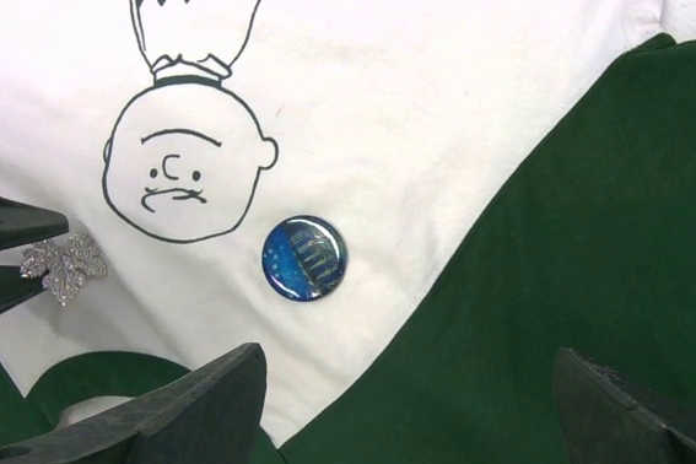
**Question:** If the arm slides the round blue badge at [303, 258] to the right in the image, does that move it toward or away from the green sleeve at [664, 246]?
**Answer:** toward

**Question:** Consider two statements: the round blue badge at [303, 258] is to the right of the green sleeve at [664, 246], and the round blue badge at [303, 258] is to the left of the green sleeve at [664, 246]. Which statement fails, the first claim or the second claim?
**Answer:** the first claim

